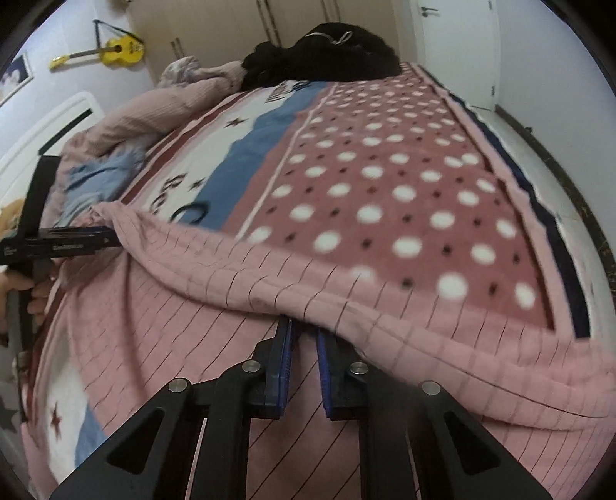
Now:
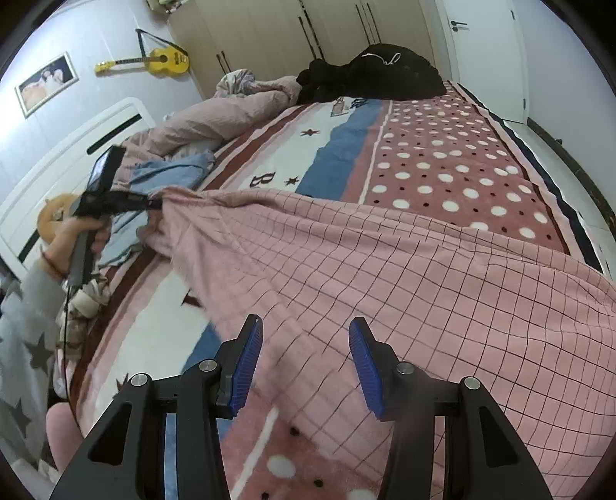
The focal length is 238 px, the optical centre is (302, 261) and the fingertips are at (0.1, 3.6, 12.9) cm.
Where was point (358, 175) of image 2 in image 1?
[264, 174]
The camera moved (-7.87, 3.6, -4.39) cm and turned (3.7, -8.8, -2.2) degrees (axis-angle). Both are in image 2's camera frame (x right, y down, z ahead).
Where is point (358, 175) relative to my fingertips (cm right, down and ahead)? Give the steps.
Same point in image 1: (264, 174)
Lens distortion: too large to triangulate
Estimated depth: about 31.1 cm
Right of the camera: about 7.9 cm
Down from the camera: about -12.0 cm
Offset = (right, down, depth) - fingertips = (7.9, -12.0, 31.1) - (0.1, 3.6, 12.9) = (7.8, -15.6, 18.2) cm
If I closed now, would that point be between the fingertips? no
